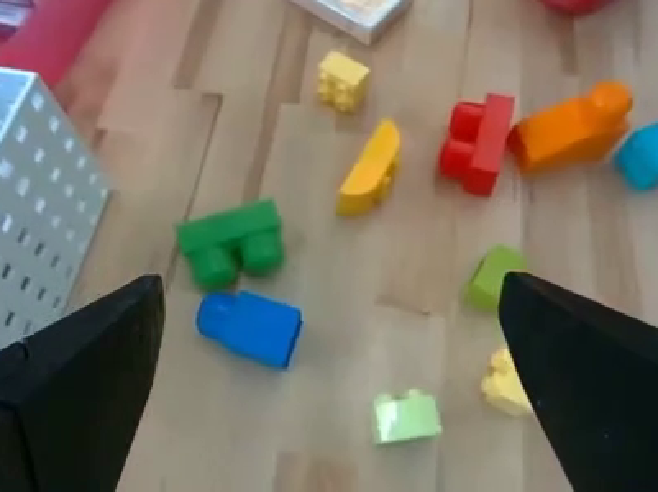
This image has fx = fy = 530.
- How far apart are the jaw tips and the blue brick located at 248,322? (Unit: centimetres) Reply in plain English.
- The Euclidean distance from the gripper fingertips to the blue brick located at 248,322 is 19.7 cm.
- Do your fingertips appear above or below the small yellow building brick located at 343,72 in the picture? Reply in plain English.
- In the picture, the fingertips are below the small yellow building brick located at 343,72.
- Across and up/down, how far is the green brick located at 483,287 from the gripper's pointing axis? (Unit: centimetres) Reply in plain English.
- Aligning the claw with the green brick located at 483,287 in the gripper's own frame takes 10.1 cm right and 9.4 cm down.
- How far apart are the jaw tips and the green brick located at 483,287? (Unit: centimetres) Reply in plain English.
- The Euclidean distance from the gripper fingertips to the green brick located at 483,287 is 22.0 cm.
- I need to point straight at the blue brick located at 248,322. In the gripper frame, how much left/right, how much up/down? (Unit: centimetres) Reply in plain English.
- In the gripper's frame, pointing the fingers straight at the blue brick located at 248,322 calls for a shift of 3.3 cm left and 11.0 cm down.
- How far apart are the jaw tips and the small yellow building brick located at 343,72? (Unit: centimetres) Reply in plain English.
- The Euclidean distance from the gripper fingertips to the small yellow building brick located at 343,72 is 28.7 cm.
